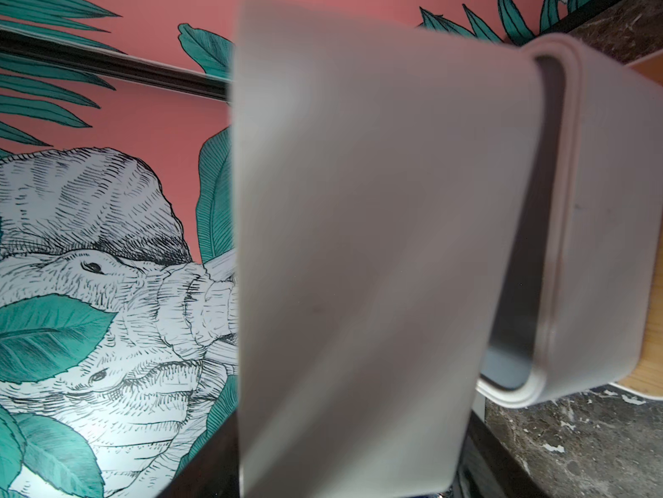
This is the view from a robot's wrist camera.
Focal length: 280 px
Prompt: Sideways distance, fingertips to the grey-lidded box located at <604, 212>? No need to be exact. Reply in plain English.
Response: Compared with the fingertips, the grey-lidded box located at <604, 212> sits off to the side by 84 mm right.

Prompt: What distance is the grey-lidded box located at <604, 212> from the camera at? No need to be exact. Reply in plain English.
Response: The depth of the grey-lidded box located at <604, 212> is 93 mm.

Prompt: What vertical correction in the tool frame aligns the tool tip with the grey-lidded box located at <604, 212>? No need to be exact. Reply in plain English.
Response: Looking through the wrist camera, the vertical separation between the gripper's forward line and the grey-lidded box located at <604, 212> is 57 mm up.

